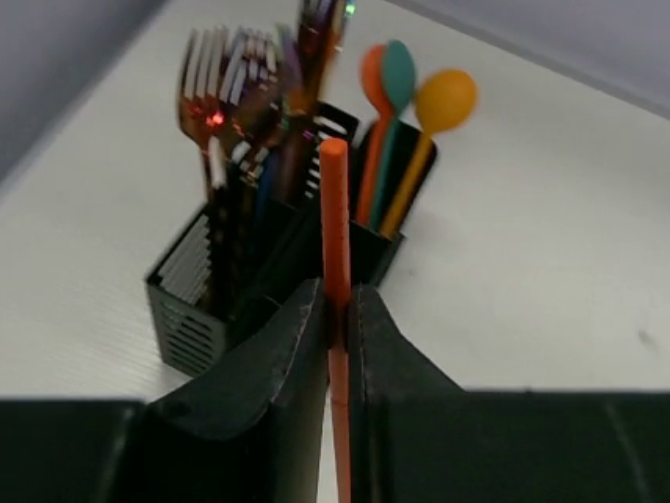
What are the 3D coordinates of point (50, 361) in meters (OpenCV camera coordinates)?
(-0.174, 0.067, 0.386)

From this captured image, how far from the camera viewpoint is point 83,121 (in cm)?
47.3

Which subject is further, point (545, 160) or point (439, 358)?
point (545, 160)

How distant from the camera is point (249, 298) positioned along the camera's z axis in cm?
30.4

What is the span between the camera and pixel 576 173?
1.738ft

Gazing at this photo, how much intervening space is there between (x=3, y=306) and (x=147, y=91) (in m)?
0.201

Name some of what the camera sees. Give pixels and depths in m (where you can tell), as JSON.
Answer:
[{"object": "black mesh caddy", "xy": [188, 303]}, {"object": "slim orange utensil", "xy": [334, 217], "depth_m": 0.125}]

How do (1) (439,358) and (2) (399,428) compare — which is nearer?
(2) (399,428)

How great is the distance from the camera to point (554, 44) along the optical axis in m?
0.611

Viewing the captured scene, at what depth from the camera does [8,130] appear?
1.565 ft

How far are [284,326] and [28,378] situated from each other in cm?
32.6

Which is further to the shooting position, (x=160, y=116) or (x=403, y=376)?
(x=160, y=116)

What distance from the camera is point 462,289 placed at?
456 millimetres

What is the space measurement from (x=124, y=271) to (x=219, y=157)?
155 millimetres

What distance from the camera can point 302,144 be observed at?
0.347m

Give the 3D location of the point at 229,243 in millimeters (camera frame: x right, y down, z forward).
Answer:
(-57, -5, 338)

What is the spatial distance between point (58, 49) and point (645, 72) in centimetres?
55.2

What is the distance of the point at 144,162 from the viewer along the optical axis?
464mm
